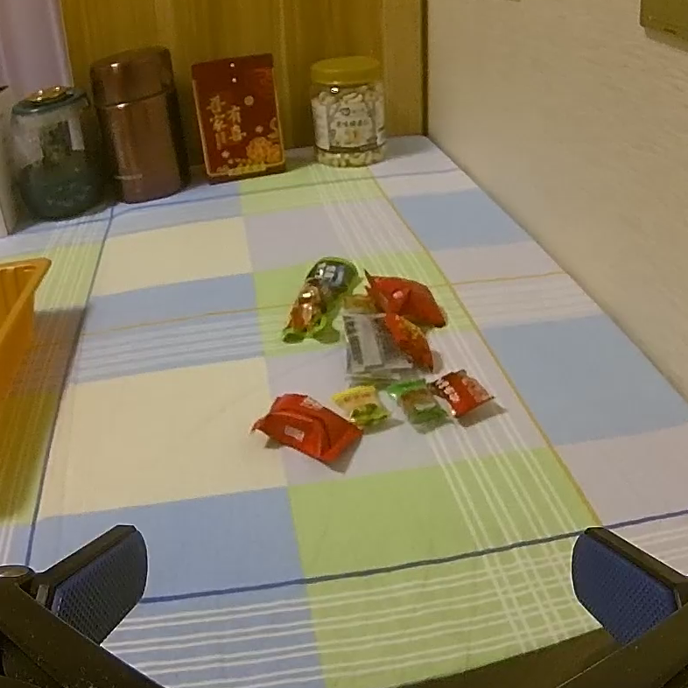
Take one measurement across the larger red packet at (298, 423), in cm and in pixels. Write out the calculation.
Physical size ≈ 6.0 cm
Edges: (269, 409), (351, 450)
Apparent size = √((351 - 269)² + (450 - 409)²) = 92 px
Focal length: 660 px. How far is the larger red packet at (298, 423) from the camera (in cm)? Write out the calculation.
Depth = focal length × physical size / apparent size = 660 × 6.0 / 92 = 43.0 cm
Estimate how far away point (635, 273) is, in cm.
49.4
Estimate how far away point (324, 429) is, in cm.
41.9
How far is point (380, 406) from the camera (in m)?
0.452
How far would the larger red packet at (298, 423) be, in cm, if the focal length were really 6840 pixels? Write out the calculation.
Depth = focal length × physical size / apparent size = 6840 × 6.0 / 92 = 446.1 cm
